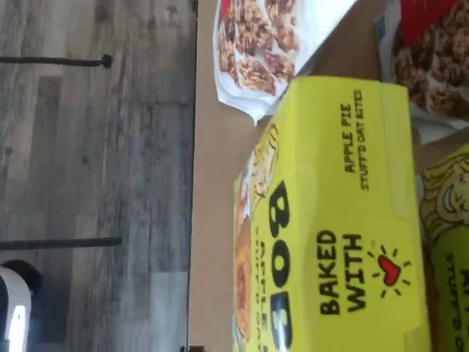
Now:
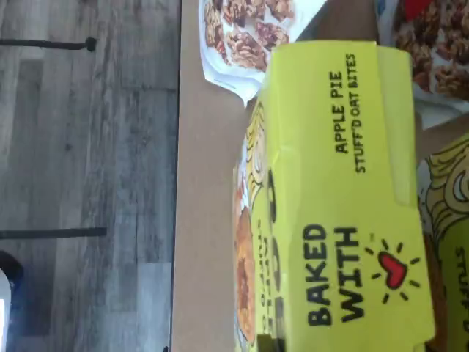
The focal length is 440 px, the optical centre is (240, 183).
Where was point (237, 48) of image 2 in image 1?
[247, 73]
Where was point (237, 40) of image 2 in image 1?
[247, 67]
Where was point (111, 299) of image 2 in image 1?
[125, 307]
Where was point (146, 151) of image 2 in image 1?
[160, 163]
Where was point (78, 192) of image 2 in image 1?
[94, 203]
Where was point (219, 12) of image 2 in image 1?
[232, 42]
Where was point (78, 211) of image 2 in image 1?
[94, 222]
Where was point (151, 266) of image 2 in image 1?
[164, 275]
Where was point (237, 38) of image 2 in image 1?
[247, 65]
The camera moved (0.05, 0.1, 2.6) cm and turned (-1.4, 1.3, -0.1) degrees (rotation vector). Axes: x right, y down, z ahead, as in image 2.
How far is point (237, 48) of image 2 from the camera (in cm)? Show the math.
Same point in image 1: (247, 73)
Lens distortion: small
Corrected for the turn = (247, 73) rotated by (1.4, -1.3, 0.1) degrees = (237, 62)
Parallax in y = 62 − 48 = 14 px
Pixels from centre = 62 − 183 = -121 px
Depth = (focal length × move down − pixels from centre × move ahead) ÷ parallax = (440 × 0.1 − (-121) × 2.6) ÷ 14 = (44 − (-314.6)) ÷ 14 = 358.6 ÷ 14 = 25.6 cm
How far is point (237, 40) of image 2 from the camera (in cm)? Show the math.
Same point in image 1: (247, 67)
Lens distortion: small
Corrected for the turn = (247, 67) rotated by (1.4, -1.3, 0.1) degrees = (237, 55)
Parallax in y = 55 − 40 = 15 px
Pixels from centre = 55 − 183 = -128 px
Depth = (focal length × move down − pixels from centre × move ahead) ÷ parallax = (440 × 0.1 − (-128) × 2.6) ÷ 15 = (44 − (-332.8)) ÷ 15 = 376.8 ÷ 15 = 25.1 cm
